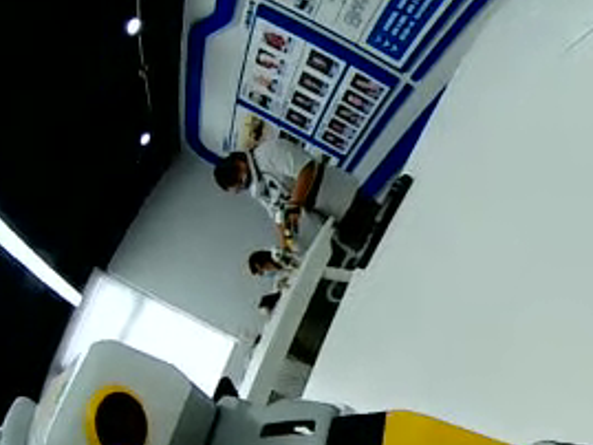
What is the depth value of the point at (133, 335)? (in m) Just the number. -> 4.48
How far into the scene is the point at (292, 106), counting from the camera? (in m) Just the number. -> 3.62
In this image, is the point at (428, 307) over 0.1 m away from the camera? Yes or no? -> Yes.
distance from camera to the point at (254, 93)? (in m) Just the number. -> 3.70
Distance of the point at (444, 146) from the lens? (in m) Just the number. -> 0.60
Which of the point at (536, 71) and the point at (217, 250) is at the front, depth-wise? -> point at (536, 71)
